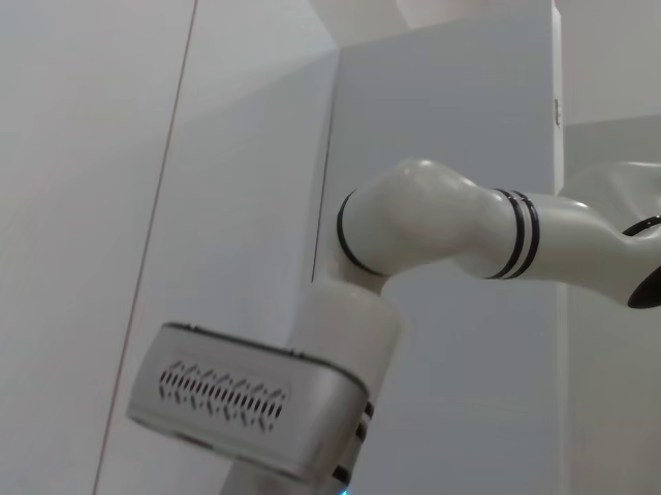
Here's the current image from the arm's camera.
**Question:** distance camera point <25, 380>
I need it in centimeters. Round it.
**Answer:** 56

**Question:** distance camera point <493, 470>
I need it in centimeters. Round it.
**Answer:** 82

**Question:** distance camera point <76, 439>
I need it in centimeters. Round it.
**Answer:** 60

